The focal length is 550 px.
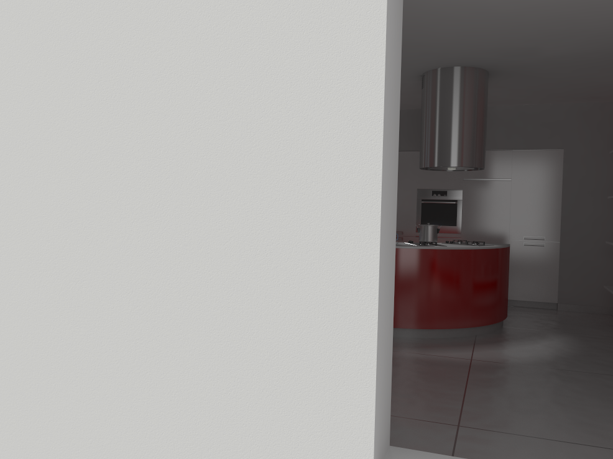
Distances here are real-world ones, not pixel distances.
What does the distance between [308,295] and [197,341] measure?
0.49 meters

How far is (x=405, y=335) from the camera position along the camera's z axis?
5309 mm

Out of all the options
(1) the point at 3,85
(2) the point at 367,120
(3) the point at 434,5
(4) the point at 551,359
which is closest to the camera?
(2) the point at 367,120

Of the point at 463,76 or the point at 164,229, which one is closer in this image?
the point at 164,229

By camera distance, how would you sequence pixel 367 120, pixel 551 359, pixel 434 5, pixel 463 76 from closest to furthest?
pixel 367 120, pixel 434 5, pixel 551 359, pixel 463 76

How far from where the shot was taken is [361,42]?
186 cm

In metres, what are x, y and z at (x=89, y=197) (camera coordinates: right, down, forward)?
(-0.89, -0.13, 2.25)

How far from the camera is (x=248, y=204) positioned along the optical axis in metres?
2.01

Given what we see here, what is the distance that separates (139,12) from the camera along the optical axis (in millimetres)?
2142

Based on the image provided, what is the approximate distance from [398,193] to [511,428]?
15.6 feet

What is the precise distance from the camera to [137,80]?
215cm

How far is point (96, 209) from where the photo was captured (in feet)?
7.34

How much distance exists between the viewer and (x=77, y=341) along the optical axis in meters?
2.29

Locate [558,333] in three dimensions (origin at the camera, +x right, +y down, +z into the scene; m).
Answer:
(2.57, 1.06, 5.64)

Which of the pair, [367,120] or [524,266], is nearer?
[367,120]

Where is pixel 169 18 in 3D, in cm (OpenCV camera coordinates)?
(-52, -81, 210)

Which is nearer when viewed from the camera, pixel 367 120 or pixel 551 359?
pixel 367 120

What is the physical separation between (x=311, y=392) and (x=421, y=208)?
230 inches

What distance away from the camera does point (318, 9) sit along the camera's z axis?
190 cm

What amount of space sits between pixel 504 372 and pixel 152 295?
3.09 meters

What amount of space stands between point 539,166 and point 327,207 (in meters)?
5.91

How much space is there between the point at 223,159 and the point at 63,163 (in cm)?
75

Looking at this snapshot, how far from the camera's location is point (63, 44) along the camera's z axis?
7.44 feet
